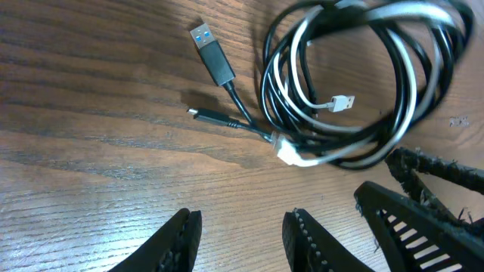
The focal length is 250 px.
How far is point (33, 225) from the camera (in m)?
0.126
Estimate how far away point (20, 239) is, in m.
0.124
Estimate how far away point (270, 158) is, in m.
0.205
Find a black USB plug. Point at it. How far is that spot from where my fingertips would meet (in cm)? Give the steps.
Where the fingertips would meet: at (241, 223), depth ≈ 9.5 cm
Black USB plug: at (214, 59), depth ≈ 16.5 cm
Forward = object depth − fingertip depth = 16.5 − 9.5 = 7.0 cm
Right of the fingertips ≈ -1.9 cm
Down from the fingertips ≈ -8.6 cm
Straight-line distance = √(forward² + right² + down²) = √(7.0² + (-1.9)² + (-8.6)²) = 11.3 cm
